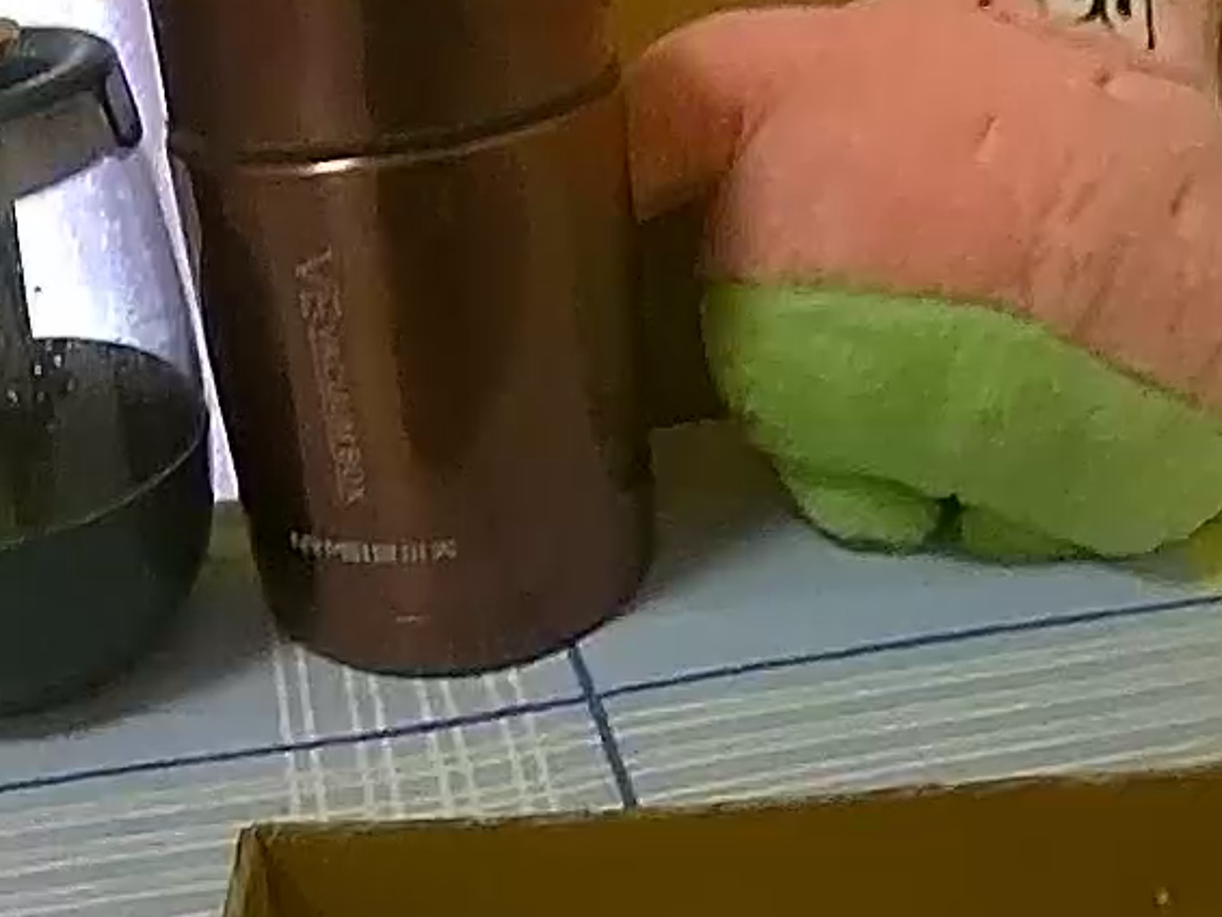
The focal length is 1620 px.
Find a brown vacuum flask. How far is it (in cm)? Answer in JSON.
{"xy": [383, 44], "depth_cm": 32.9}
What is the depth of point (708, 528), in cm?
45.4
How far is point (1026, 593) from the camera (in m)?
0.420
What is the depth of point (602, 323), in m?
0.390
